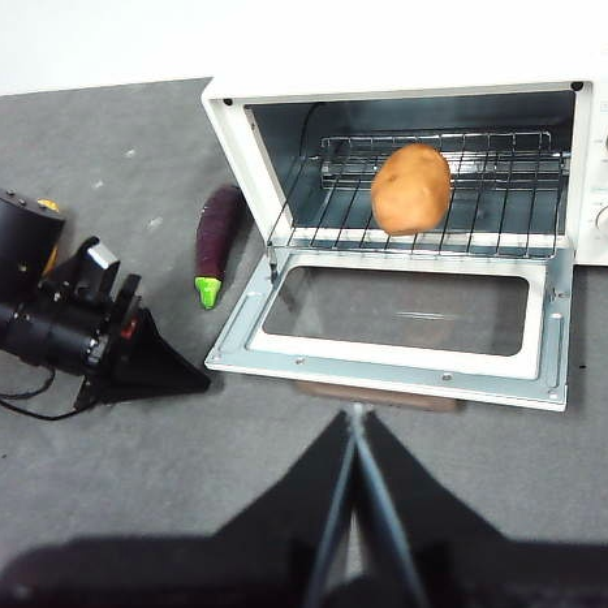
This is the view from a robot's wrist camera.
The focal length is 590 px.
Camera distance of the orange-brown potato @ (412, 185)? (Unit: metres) I'd say 0.454 m.
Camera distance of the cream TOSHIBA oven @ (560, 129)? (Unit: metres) I'd say 0.588 m.
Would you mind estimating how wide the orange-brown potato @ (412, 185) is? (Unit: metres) Best guess: 0.063 m.
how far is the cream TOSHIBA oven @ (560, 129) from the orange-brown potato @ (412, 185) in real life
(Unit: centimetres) About 22.4 cm, straight-line.
